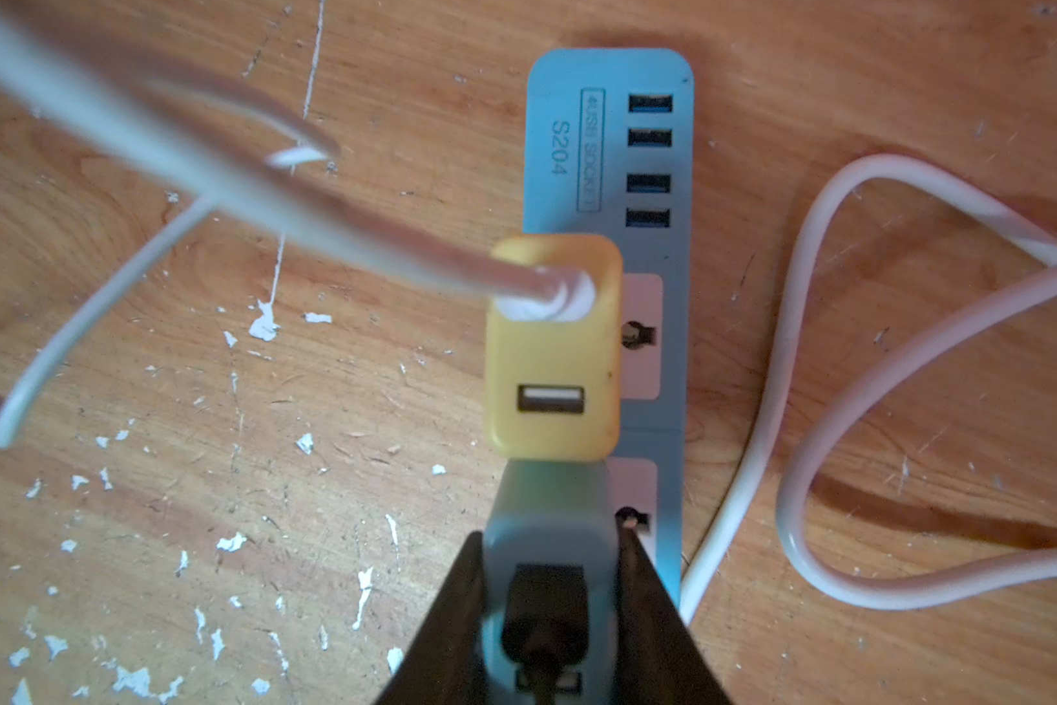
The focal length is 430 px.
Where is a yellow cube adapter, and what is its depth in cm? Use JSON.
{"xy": [550, 363], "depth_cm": 9.1}
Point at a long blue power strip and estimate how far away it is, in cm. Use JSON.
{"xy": [611, 102], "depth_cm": 12.9}
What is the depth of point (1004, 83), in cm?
15.1
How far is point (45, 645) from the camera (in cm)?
16.5
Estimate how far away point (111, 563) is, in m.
0.164
